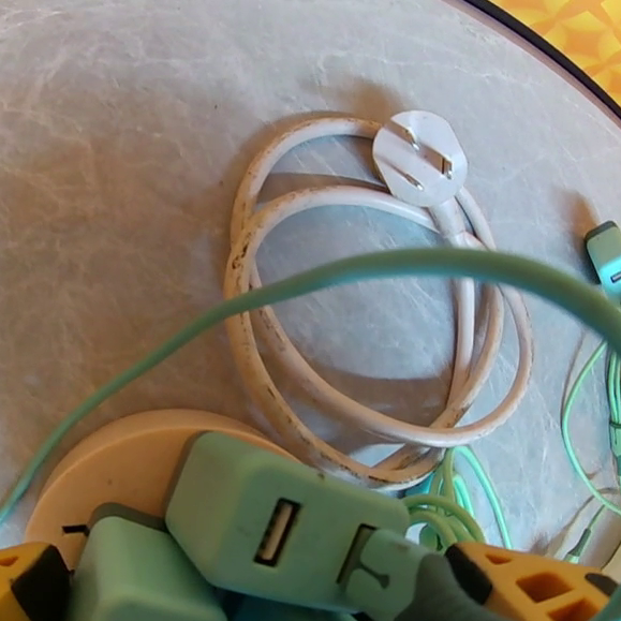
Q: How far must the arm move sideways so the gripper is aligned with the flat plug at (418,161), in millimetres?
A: That's 65 millimetres to the right.
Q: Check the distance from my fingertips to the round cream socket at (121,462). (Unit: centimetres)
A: The gap is 4.1 centimetres.
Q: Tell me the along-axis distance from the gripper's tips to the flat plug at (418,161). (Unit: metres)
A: Roughly 0.111 metres.
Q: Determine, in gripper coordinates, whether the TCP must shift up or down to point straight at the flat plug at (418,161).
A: It's up.
